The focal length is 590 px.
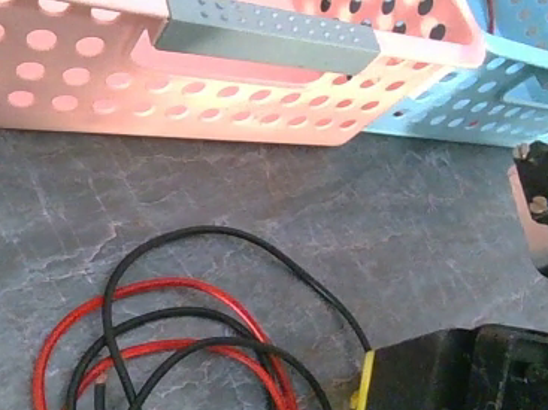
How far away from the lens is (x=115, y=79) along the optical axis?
0.199 meters

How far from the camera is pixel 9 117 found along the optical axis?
0.201 metres

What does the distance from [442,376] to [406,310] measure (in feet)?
0.341

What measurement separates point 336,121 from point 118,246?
0.116 m

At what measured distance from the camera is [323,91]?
0.245 m

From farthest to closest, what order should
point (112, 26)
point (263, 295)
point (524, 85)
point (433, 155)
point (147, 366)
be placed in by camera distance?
point (433, 155), point (524, 85), point (263, 295), point (147, 366), point (112, 26)

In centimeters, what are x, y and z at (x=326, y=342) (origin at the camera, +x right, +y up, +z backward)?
(2.2, -5.8, -24.7)

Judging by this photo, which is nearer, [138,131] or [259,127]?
[138,131]

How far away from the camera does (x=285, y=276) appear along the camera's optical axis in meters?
0.252

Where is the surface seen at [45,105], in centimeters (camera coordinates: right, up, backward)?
(-7.9, 3.5, -20.0)

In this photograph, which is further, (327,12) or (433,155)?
(433,155)

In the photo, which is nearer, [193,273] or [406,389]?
[406,389]

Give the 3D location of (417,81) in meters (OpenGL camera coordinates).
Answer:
(0.059, 0.051, -0.255)

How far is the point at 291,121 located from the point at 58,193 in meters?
0.104

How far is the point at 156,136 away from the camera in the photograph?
0.248 m

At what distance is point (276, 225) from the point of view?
26.2cm

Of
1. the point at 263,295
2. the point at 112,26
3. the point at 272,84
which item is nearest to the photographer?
the point at 112,26

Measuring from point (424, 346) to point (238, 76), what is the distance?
11.2cm

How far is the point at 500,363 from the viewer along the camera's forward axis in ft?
0.473

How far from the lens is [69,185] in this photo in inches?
8.45

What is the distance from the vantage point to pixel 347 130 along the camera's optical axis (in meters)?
0.285

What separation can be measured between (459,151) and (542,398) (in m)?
0.240

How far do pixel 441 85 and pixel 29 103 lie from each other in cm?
18.6
